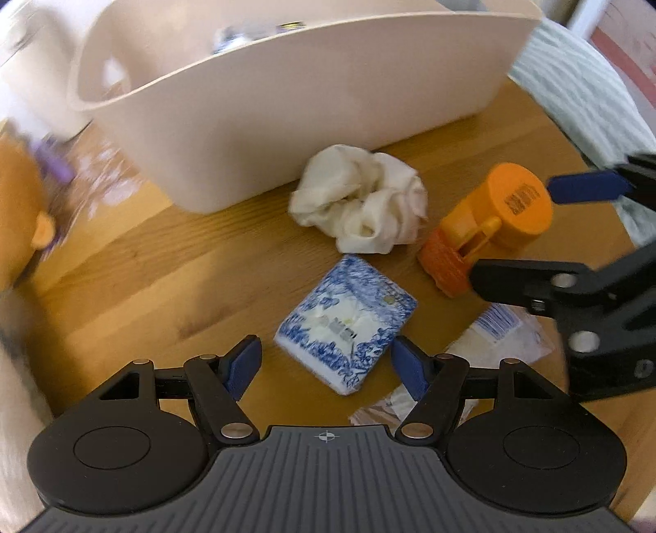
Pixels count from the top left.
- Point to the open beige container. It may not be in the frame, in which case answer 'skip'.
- 287,102
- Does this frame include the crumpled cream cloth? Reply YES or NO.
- YES
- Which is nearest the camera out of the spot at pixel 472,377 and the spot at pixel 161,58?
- the spot at pixel 472,377
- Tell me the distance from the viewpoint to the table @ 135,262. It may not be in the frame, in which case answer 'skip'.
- 16.0 centimetres
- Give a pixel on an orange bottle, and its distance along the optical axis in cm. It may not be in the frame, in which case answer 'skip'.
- 492,221, 10.2 centimetres
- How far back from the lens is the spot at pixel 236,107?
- 9.7 centimetres
